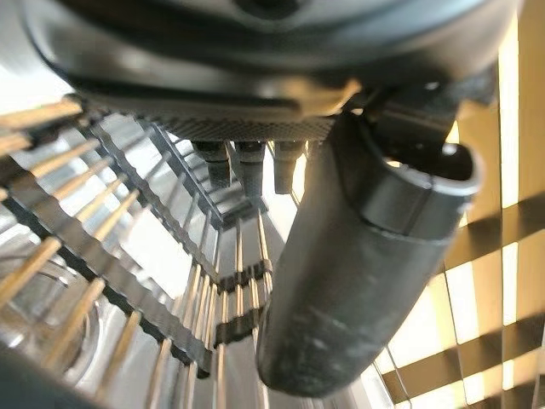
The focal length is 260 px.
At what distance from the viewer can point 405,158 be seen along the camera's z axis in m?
0.06

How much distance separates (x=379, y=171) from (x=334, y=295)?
0.096 ft

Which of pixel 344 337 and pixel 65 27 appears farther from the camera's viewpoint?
pixel 344 337

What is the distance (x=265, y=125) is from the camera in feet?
0.25

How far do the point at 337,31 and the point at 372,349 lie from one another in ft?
0.23

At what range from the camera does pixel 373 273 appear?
0.175 ft

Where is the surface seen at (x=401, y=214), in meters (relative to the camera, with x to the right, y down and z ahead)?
(0.021, 0.000, 0.046)

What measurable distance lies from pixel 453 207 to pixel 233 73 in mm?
46

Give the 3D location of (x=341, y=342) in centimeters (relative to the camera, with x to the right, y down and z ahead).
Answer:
(1.4, 3.1, 6.3)

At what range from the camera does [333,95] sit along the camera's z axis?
0.05 meters

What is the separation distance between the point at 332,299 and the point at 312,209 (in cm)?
2.1

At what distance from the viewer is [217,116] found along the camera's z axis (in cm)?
6.0

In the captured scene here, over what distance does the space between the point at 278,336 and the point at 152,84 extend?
6.8cm

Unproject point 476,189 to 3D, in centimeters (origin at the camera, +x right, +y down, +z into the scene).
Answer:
(3.5, -0.5, 4.7)

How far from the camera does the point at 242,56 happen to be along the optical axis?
0.04m

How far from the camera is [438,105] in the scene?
0.161ft

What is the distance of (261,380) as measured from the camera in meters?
0.09

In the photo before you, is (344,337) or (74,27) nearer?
(74,27)

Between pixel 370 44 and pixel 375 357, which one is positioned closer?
pixel 370 44

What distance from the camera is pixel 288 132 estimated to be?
0.266 feet
